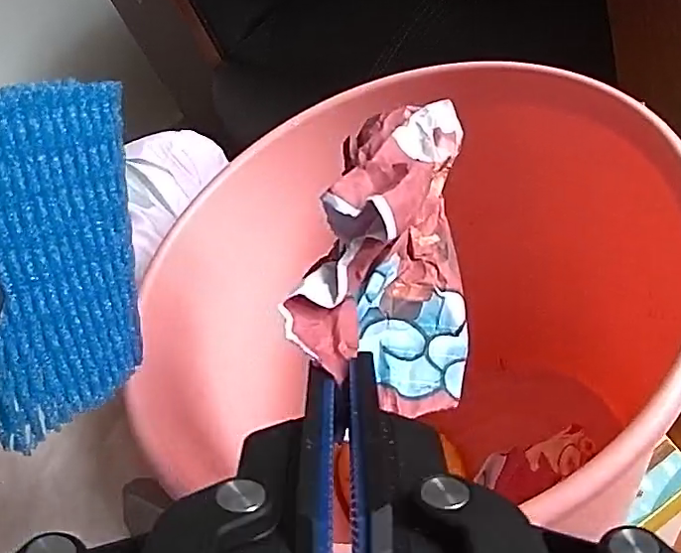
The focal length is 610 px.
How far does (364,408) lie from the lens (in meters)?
0.105

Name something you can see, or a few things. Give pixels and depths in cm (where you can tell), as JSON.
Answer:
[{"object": "crumpled red printed wrapper", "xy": [394, 258], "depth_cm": 13.9}, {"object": "small coloured box", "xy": [667, 482], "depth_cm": 33.0}, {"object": "blue foam net", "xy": [47, 258]}]

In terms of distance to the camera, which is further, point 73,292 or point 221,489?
point 73,292

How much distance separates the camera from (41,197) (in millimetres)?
129

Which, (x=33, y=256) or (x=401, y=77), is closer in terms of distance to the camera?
(x=33, y=256)

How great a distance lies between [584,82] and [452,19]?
0.447 metres

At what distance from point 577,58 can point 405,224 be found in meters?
0.461

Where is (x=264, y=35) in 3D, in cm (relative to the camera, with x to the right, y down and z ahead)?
(-10.4, -32.6, 78.2)

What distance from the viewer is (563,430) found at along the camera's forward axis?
12.87 inches

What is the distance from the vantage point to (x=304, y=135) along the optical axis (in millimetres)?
291

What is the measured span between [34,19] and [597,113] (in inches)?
45.26

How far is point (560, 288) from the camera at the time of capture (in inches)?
12.77

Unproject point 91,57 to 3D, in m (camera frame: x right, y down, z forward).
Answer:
(-0.521, -0.448, 1.141)

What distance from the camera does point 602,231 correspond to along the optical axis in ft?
0.872

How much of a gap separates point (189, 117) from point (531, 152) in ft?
2.539

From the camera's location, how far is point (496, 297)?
35.3 cm

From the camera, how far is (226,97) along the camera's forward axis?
2.483 feet

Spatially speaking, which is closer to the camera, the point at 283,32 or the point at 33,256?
the point at 33,256
